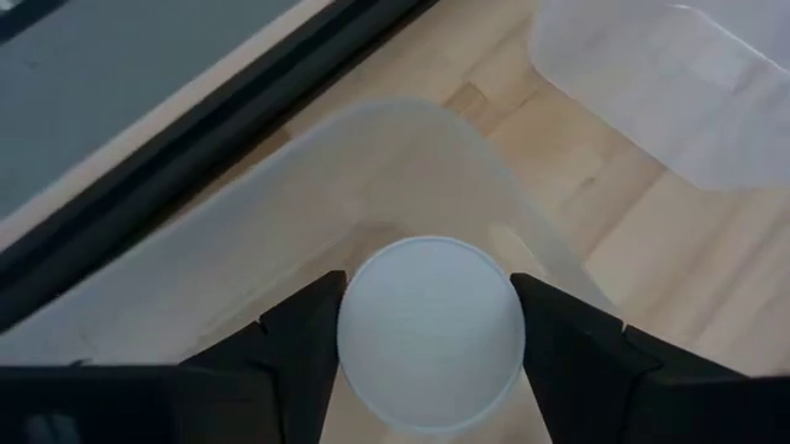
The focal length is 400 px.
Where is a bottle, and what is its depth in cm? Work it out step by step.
Pixel: (430, 331)
Endpoints: (337, 334), (523, 334)
Apparent size = 523 - 337 = 186 px
True size ≈ 4.3 cm
Depth = focal length · true size / apparent size = 400 · 4.3 / 186 = 9.2 cm
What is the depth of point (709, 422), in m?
0.047
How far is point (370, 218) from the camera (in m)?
0.165
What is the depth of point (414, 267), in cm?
9.3
